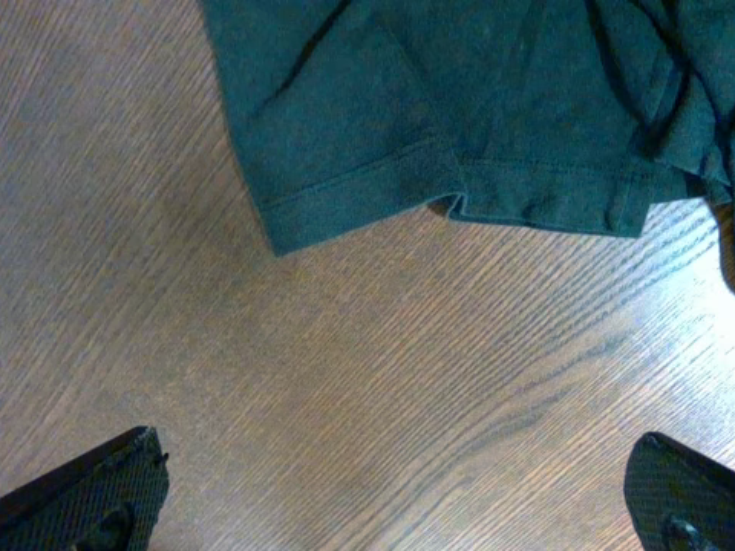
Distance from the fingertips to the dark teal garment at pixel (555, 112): 6.1 inches.
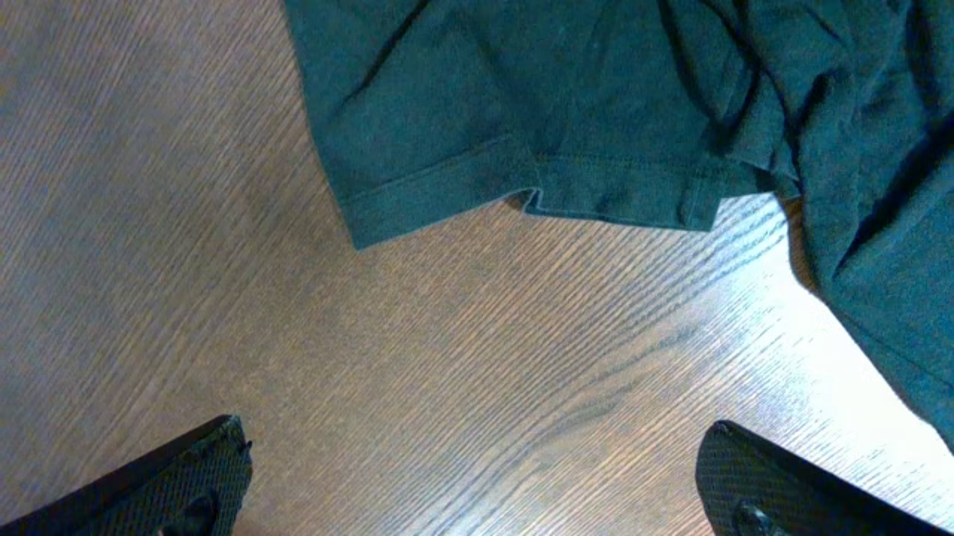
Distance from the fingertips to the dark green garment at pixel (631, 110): 6.1 inches.
